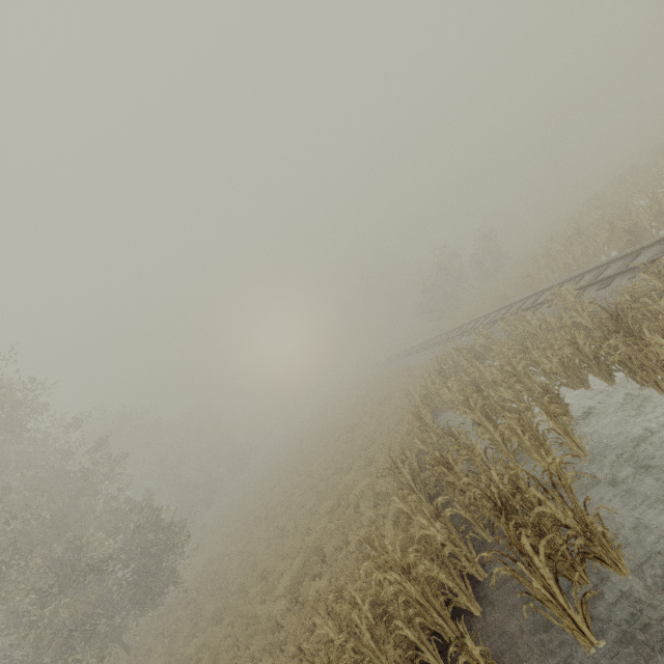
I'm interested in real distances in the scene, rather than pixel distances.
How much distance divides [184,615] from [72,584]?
228 inches

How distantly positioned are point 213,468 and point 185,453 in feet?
34.2

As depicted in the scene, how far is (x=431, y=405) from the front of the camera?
49.2ft

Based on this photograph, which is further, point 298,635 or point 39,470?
point 39,470

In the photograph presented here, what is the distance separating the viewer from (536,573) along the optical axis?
4.34 m

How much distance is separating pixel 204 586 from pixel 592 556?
19.7 meters

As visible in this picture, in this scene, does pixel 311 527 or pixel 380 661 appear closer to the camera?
pixel 380 661

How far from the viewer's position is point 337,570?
982cm

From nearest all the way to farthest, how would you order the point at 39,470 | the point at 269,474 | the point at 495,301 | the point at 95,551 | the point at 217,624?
1. the point at 217,624
2. the point at 95,551
3. the point at 39,470
4. the point at 495,301
5. the point at 269,474

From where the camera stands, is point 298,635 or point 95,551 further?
point 95,551

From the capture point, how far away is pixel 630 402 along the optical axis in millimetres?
7539

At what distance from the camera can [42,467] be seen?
18.4 metres

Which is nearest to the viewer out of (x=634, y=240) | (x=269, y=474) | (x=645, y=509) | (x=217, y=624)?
(x=645, y=509)

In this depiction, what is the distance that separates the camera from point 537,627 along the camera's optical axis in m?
4.98

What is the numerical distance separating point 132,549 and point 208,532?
2295cm
